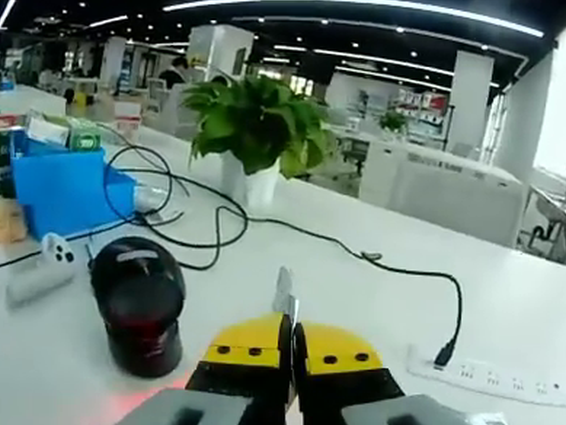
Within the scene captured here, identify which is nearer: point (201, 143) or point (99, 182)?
point (99, 182)

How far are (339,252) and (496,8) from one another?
3866mm

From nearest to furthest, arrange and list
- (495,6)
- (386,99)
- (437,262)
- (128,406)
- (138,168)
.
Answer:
1. (128,406)
2. (437,262)
3. (138,168)
4. (495,6)
5. (386,99)

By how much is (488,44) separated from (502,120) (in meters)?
1.520

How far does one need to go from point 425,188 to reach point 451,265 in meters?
0.382

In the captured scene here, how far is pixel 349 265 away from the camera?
1.822ft

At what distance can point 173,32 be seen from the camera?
5.067 m

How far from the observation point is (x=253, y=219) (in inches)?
26.68

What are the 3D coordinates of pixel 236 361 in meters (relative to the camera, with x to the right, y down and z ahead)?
(-0.014, 0.043, 0.081)

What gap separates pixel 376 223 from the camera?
0.770 m

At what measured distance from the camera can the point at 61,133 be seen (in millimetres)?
393

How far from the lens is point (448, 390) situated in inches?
11.31

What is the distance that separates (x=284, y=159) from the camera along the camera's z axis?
0.639 meters

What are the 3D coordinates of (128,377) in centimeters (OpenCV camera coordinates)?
(-15.9, 17.5, 25.5)

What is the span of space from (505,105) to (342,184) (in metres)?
3.681

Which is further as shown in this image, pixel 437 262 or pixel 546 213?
pixel 546 213

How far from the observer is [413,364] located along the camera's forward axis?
1.091 feet

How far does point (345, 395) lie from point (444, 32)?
17.423 feet

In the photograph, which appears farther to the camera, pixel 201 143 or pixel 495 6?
pixel 495 6

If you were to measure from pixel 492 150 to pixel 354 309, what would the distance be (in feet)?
18.854

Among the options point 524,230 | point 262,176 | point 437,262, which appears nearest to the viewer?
point 437,262

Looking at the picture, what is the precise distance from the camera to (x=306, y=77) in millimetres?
4674

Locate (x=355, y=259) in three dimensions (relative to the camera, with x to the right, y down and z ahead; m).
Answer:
(0.138, 0.093, 0.579)
